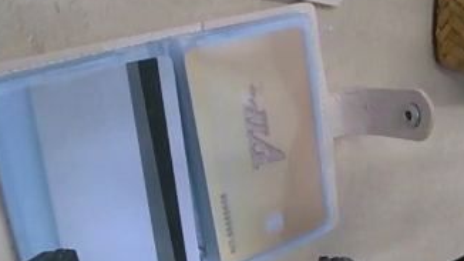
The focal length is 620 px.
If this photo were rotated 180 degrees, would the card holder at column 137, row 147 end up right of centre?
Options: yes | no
yes
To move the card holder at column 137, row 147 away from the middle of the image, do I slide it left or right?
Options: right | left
left
